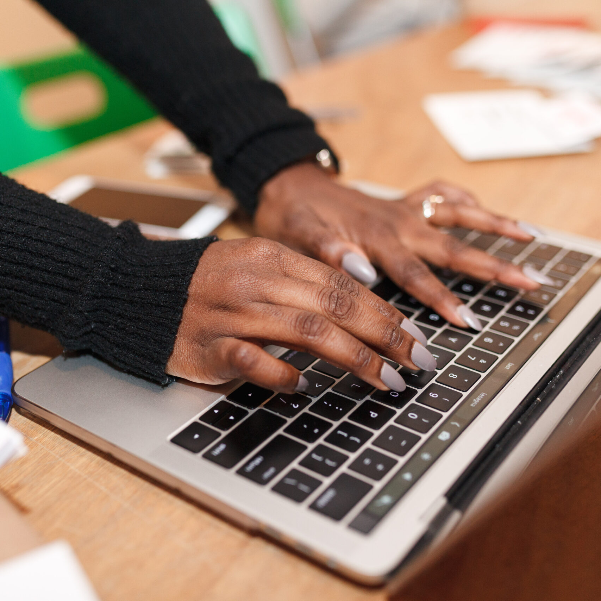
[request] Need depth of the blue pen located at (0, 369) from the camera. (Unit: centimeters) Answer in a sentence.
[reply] Looking through the camera, the blue pen located at (0, 369) is about 40.2 centimeters away.
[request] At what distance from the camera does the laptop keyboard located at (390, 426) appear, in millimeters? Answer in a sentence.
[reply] The laptop keyboard located at (390, 426) is at a depth of 341 millimeters.
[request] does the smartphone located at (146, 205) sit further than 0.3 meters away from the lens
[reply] Yes
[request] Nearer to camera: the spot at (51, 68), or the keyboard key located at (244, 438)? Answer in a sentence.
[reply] In the comparison between the spot at (51, 68) and the keyboard key located at (244, 438), the closer to the camera is the keyboard key located at (244, 438).
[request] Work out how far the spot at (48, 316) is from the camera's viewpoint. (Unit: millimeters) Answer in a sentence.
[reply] The spot at (48, 316) sits 394 millimeters from the camera.
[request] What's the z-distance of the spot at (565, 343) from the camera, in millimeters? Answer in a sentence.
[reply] The spot at (565, 343) has a depth from the camera of 388 millimeters.
